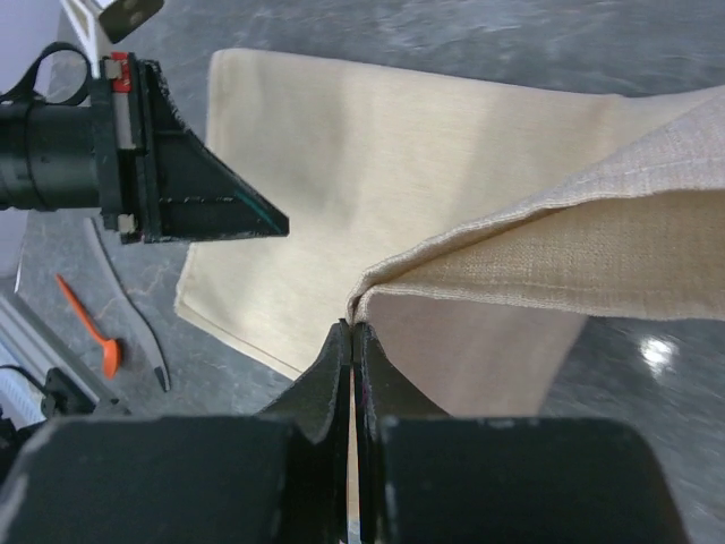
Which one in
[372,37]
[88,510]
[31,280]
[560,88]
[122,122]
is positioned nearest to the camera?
[88,510]

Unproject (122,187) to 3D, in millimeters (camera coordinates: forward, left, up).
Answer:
(237, 128, 46)

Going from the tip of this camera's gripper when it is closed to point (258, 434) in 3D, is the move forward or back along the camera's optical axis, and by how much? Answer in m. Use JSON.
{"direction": "back", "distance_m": 0.115}

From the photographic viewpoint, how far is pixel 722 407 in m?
0.225

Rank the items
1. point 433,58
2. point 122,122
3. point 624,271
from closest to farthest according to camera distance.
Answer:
point 624,271
point 122,122
point 433,58

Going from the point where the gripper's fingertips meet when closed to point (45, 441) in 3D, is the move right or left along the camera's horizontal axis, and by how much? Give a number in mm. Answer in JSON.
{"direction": "left", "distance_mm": 23}

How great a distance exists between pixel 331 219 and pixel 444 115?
0.110 m

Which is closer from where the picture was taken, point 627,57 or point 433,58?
point 627,57

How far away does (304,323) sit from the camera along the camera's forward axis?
1.165ft

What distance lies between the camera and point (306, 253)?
0.351m

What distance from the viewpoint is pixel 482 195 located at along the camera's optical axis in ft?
0.918

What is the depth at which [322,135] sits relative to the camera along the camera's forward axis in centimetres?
33.7

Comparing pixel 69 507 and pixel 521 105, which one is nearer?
pixel 69 507

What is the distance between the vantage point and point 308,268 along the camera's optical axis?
1.151ft

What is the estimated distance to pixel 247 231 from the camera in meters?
0.278

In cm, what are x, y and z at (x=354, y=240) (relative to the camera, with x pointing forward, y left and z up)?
(32.8, 0.5, 2.4)

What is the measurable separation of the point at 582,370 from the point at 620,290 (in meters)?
0.135

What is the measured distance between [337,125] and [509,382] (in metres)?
0.215

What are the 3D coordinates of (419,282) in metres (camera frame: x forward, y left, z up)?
(0.142, -0.019, -0.003)

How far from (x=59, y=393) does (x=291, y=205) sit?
42.1 cm

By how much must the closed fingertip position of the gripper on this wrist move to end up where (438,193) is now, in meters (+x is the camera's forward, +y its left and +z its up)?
(0.145, -0.054, 0.074)

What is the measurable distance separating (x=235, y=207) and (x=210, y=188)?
1.8 cm

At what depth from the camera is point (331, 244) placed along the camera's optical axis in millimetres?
338

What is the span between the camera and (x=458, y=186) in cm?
28.7

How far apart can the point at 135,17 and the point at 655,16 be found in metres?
0.289

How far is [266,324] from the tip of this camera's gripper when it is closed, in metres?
0.241
